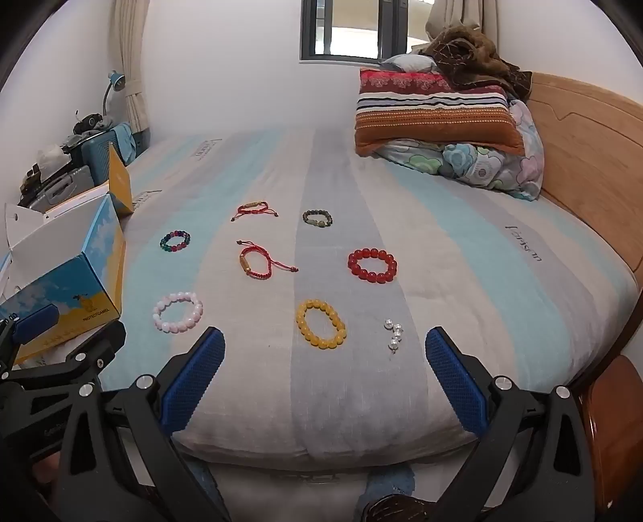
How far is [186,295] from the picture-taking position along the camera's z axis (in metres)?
0.301

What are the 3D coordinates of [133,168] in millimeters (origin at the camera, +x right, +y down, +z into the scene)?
(-923, -442, 842)

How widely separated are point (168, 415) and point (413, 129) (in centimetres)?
95.7

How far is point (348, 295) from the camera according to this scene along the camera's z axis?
12.80 inches

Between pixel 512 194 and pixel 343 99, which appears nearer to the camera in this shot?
pixel 512 194

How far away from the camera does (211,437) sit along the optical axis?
0.649 feet

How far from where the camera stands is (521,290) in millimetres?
325

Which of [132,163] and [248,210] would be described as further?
[132,163]

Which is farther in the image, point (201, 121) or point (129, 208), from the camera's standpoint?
point (201, 121)

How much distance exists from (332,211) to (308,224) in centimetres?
7.4

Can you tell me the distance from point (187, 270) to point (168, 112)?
1.361 metres

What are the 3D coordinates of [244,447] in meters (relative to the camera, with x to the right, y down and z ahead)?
(-0.090, 0.200, 0.200)

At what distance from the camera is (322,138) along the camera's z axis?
3.516 feet

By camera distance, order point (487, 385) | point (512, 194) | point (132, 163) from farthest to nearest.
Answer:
1. point (132, 163)
2. point (512, 194)
3. point (487, 385)

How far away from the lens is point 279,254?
38.3cm

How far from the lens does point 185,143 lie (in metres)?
1.060

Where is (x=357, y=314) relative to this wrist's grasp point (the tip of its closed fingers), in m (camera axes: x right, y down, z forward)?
(0.036, 0.029, 0.171)

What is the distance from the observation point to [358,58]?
3.331 feet

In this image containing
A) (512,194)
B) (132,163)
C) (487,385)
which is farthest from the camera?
(132,163)

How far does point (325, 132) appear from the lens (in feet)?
3.757

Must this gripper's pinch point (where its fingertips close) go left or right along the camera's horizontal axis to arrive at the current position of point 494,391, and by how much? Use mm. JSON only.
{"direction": "right", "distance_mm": 53}

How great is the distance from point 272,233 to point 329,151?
2.172 feet

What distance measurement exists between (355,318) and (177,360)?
0.240m

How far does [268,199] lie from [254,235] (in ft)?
0.561

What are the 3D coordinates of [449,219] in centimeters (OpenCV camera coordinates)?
(27.7, -9.5, 51.1)

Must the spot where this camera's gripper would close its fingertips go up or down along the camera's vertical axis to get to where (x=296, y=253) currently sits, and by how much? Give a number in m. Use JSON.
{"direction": "up", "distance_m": 0.050}

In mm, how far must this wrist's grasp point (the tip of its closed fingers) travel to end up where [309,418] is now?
143
